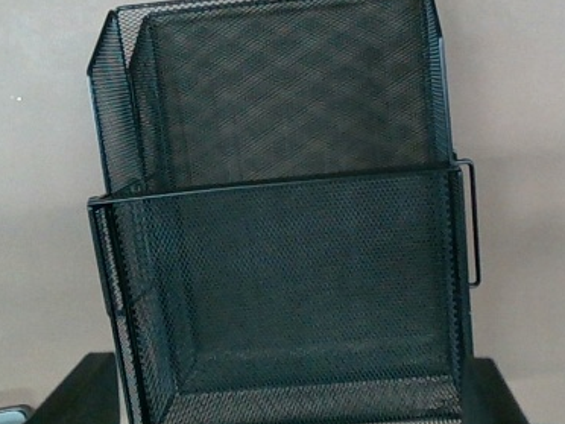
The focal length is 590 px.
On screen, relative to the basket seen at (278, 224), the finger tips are lower.
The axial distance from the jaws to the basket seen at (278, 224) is 38 centimeters.
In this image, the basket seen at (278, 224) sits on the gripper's left.
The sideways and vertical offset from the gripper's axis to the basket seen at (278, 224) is 4 centimeters to the left and 5 centimeters down.
